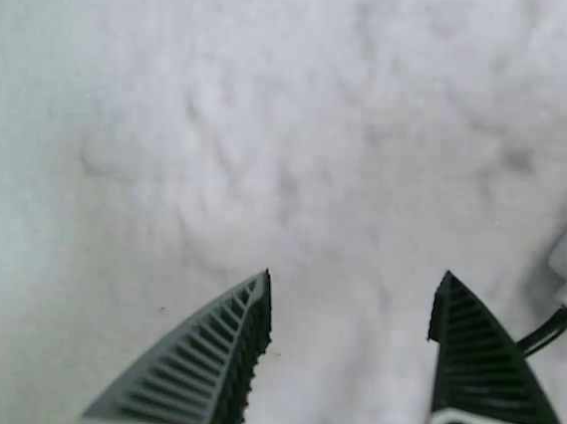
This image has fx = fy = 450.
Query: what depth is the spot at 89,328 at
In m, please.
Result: 0.179 m
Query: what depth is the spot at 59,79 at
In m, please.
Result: 0.197 m
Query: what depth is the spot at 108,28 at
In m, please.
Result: 0.195 m
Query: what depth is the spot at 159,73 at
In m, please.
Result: 0.186 m
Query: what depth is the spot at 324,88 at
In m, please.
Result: 0.170 m
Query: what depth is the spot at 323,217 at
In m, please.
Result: 0.164 m
